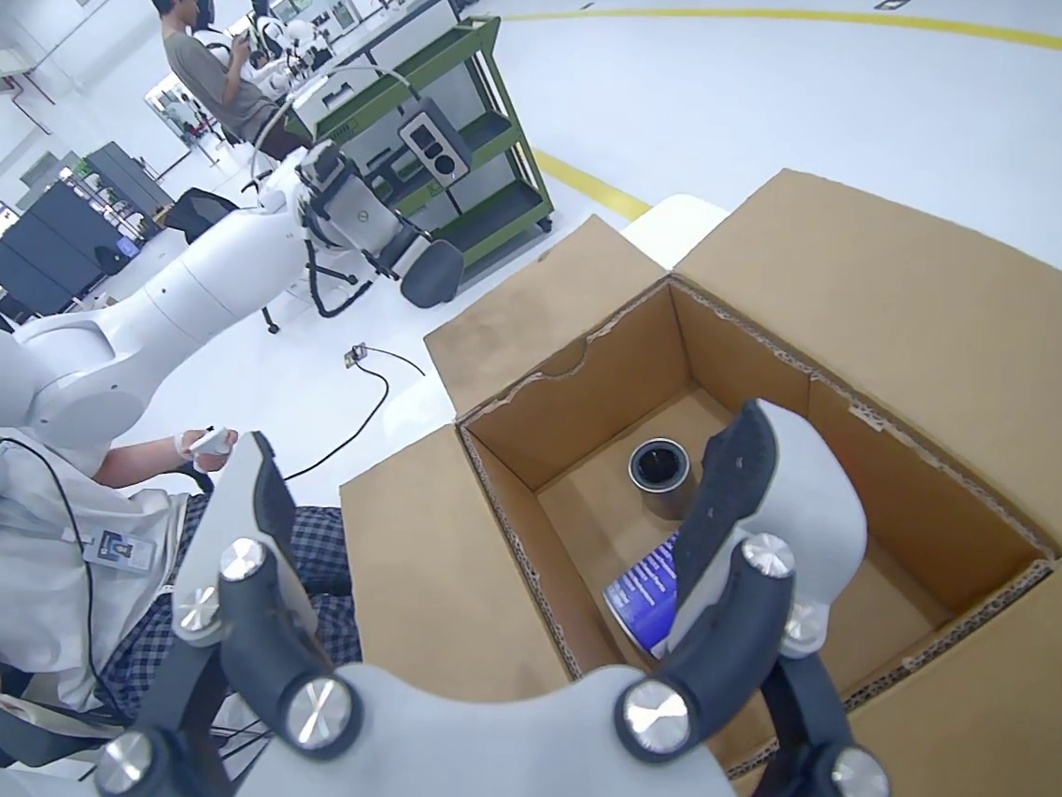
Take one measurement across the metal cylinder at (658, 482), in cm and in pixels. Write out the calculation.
Actual size: about 4.6 cm
Edges: (641, 492), (690, 466)
Apparent size = sqrt((690 - 641)^2 + (492 - 466)^2) = 55 px
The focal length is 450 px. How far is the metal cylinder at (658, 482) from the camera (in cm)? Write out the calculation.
Depth = focal length * actual size / apparent size = 450 * 4.6 / 55 = 37.6 cm
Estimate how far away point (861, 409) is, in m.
0.250
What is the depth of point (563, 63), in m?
2.874
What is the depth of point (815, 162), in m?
1.477
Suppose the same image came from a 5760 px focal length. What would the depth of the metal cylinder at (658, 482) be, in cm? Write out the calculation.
Depth = focal length * actual size / apparent size = 5760 * 4.6 / 55 = 481.7 cm
